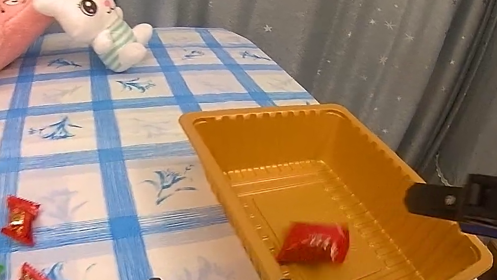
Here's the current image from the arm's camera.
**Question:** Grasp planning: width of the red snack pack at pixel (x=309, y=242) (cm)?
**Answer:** 3.4 centimetres

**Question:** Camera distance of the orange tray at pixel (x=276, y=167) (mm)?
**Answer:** 436 millimetres

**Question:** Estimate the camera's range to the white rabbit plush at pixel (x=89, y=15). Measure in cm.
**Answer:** 47.1 centimetres

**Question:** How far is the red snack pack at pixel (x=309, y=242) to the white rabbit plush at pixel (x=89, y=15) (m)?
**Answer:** 0.421 metres

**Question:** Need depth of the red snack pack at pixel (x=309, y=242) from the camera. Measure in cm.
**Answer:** 31.9 centimetres

